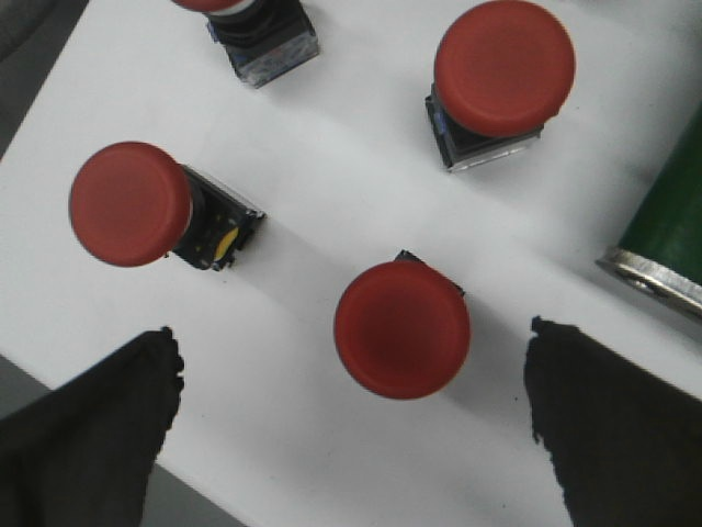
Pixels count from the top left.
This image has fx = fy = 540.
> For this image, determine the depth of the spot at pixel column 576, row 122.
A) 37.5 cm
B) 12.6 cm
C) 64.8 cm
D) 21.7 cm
D) 21.7 cm
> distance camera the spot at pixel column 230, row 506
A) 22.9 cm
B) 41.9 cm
A) 22.9 cm
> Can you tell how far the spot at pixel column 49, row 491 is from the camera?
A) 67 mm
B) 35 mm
A) 67 mm
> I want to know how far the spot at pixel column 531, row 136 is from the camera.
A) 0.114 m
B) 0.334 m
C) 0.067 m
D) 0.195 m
D) 0.195 m
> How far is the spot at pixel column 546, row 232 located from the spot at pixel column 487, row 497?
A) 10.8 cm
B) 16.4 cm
A) 10.8 cm
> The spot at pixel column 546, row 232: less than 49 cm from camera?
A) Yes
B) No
A) Yes
